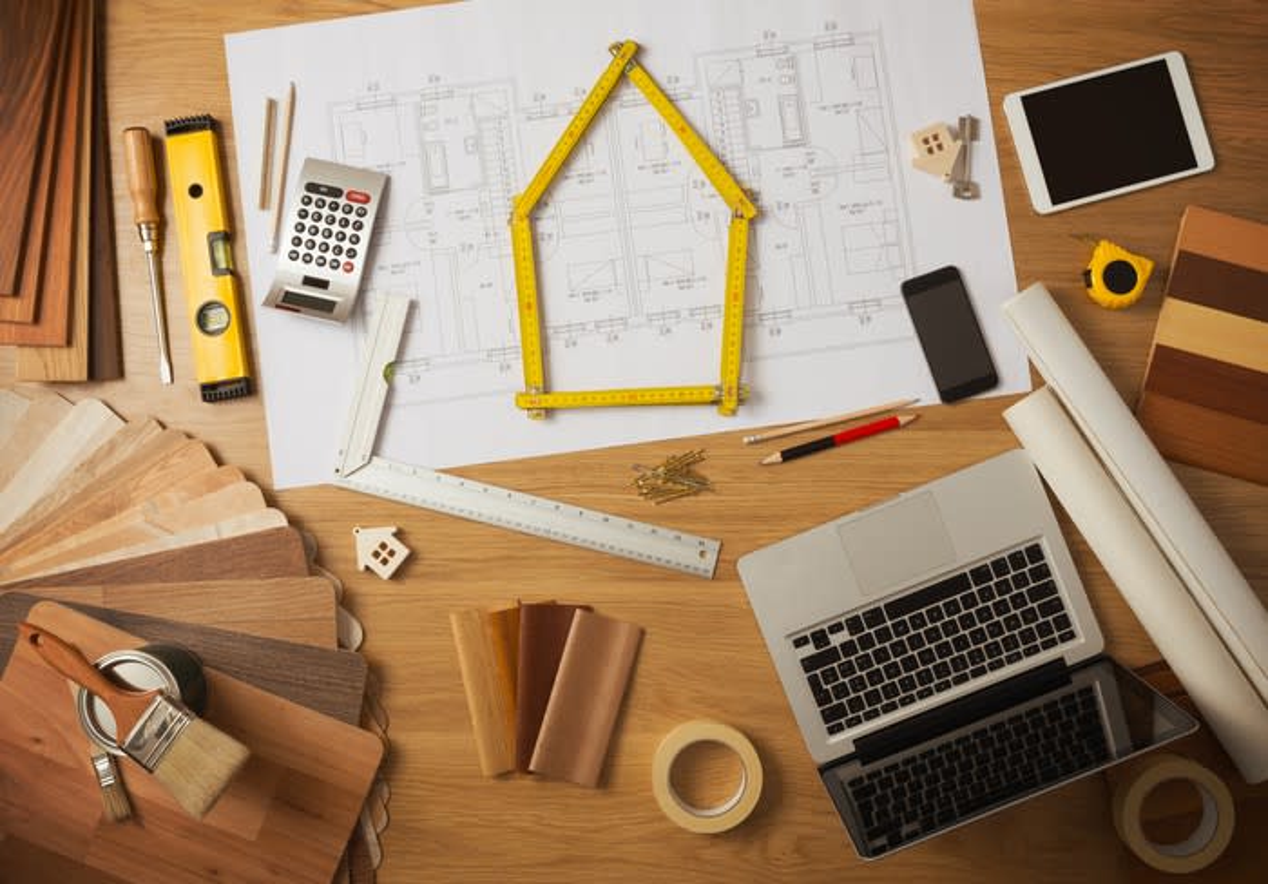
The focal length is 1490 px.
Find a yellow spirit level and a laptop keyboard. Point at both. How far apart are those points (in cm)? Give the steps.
Yellow spirit level: pixel (209, 259), depth ≈ 158.8 cm
Laptop keyboard: pixel (933, 638), depth ≈ 154.3 cm
Difference in the image plane ≈ 86.1 cm
Depth difference = 158.8 - 154.3 = 4.5 cm
Total distance = sqrt(difference in the image plane^2 + depth difference^2) = sqrt(86.1^2 + 4.5^2) = 86.2 cm
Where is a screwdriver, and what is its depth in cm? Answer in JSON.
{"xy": [147, 227], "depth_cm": 158.2}
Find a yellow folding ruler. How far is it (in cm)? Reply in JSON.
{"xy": [529, 276], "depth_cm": 159.1}
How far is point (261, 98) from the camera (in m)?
1.604
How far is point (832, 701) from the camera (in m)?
1.540
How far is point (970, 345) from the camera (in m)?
1.578
